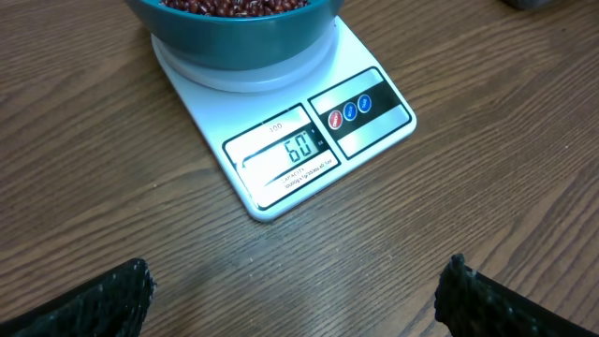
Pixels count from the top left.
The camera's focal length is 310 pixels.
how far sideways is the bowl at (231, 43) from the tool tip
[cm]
Maybe 3.7 cm left.
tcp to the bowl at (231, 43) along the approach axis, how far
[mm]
Around 107 mm forward.
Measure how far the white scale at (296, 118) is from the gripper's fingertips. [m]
My estimate: 0.148 m.
